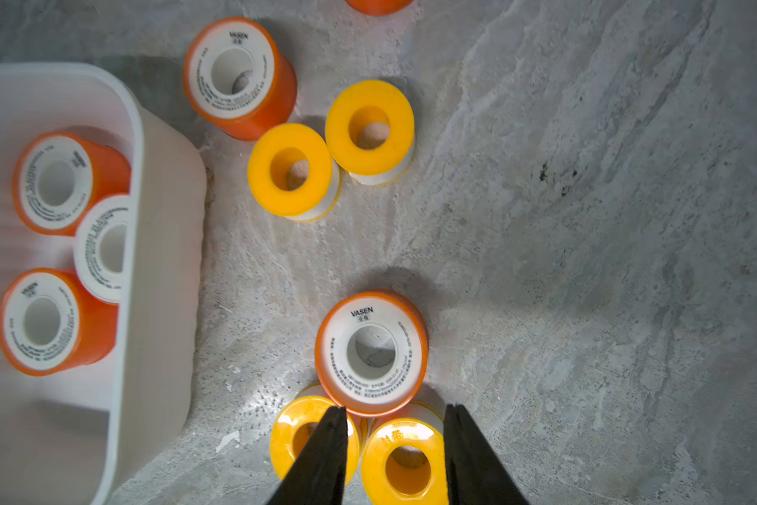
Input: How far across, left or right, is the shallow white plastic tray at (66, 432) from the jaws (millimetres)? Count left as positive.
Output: 241
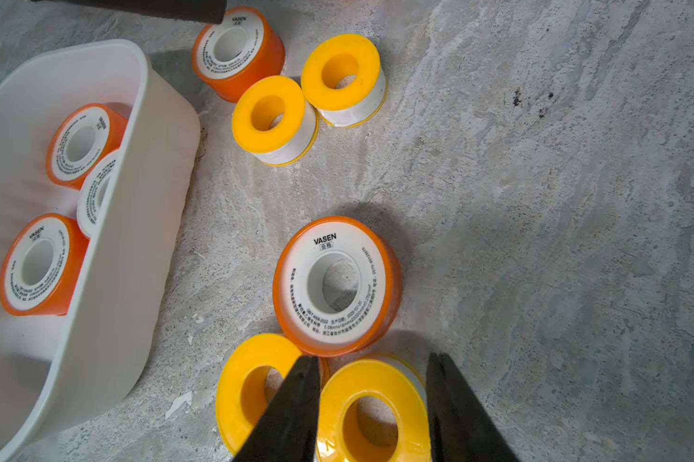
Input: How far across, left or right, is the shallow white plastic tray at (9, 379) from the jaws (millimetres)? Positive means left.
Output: 263
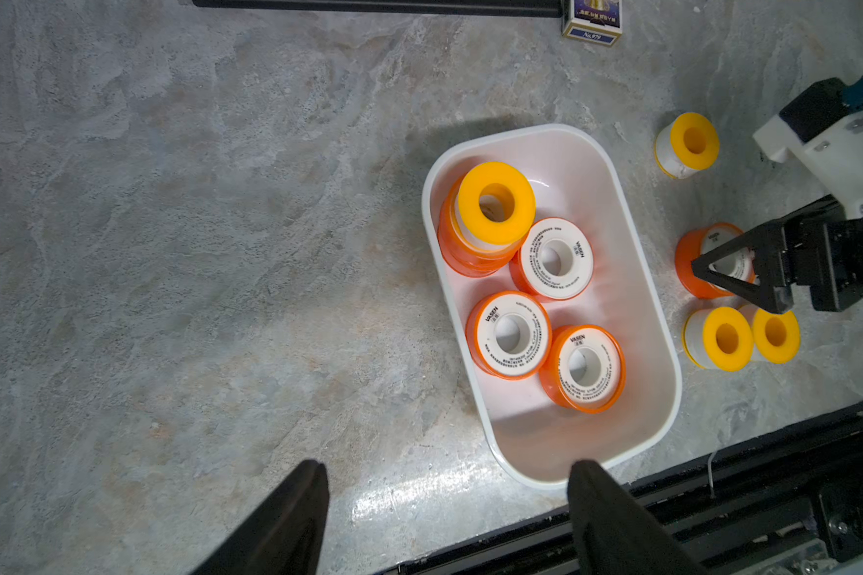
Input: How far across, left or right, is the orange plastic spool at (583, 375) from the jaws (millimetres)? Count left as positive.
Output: -126
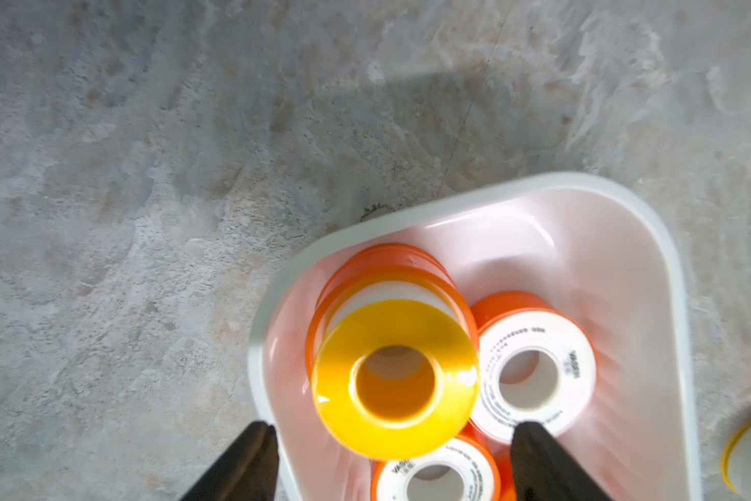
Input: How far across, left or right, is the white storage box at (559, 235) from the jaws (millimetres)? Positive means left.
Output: -89
